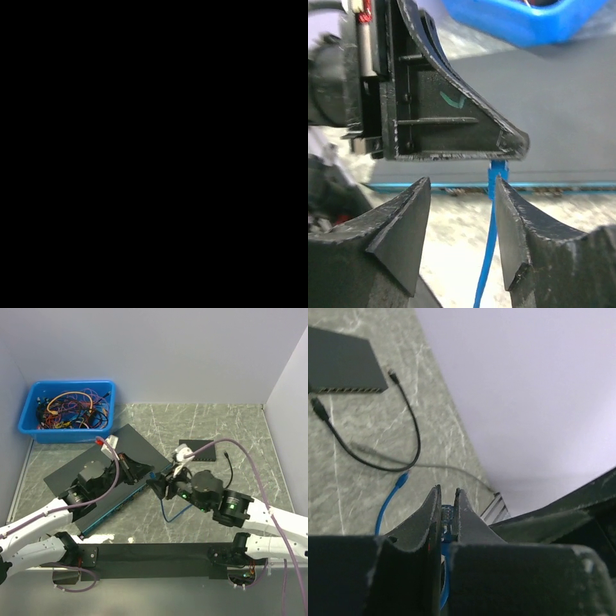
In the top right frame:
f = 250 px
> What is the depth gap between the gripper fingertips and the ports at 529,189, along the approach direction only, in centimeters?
Approximately 11.9 cm
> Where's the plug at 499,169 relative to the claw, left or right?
Right
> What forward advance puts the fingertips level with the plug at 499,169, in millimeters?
Approximately 18 mm
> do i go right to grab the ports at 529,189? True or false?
True
